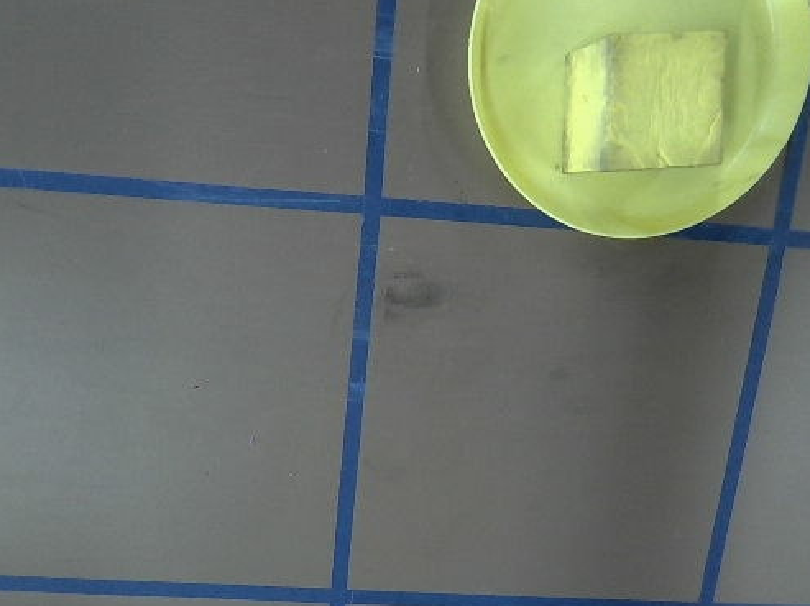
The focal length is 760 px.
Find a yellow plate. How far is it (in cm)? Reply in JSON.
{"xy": [526, 25], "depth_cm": 40.1}
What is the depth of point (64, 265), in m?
0.418
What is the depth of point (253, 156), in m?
0.411
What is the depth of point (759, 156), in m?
0.413
